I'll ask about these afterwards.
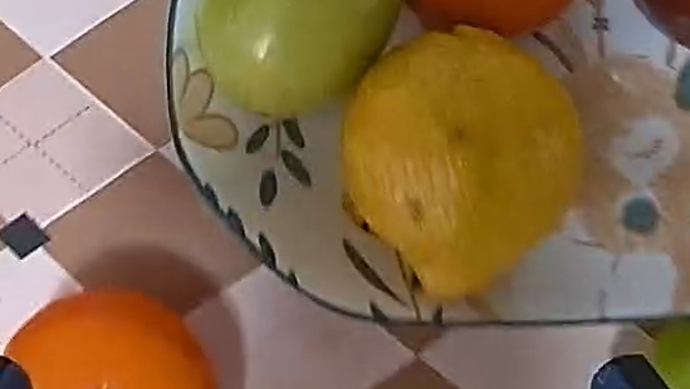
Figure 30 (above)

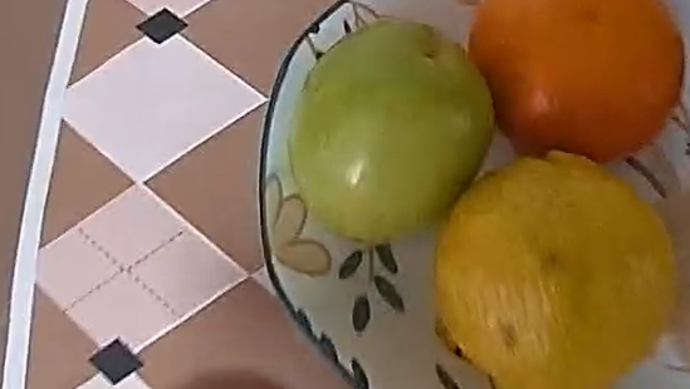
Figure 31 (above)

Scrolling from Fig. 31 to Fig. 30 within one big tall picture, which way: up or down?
down
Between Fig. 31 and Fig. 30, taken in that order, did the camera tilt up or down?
down
